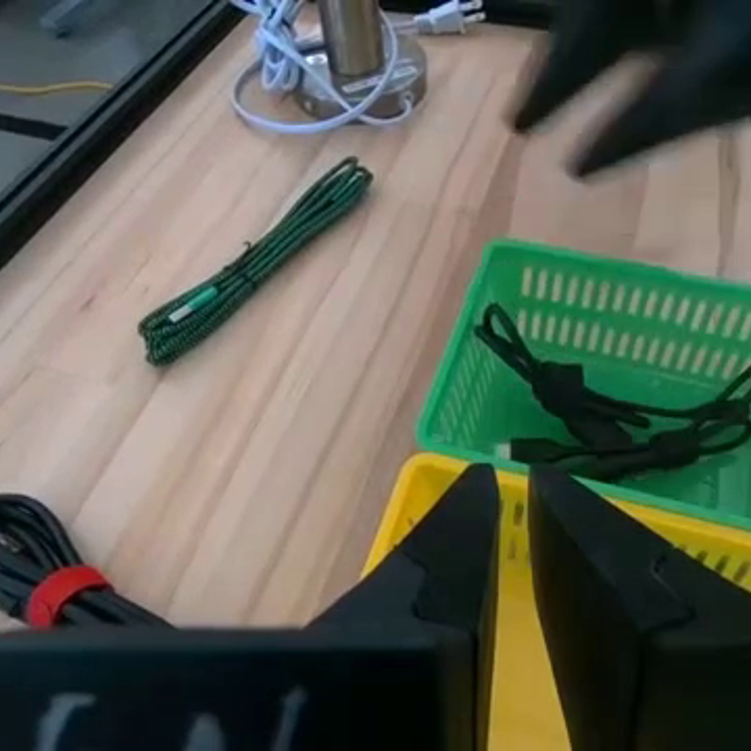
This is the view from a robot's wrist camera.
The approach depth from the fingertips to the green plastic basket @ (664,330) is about 199 mm.
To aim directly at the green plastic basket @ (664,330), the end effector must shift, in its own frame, down.
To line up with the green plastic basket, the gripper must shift right.
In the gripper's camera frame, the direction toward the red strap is down.
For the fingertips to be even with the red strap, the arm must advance 108 mm.
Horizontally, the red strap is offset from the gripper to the left.
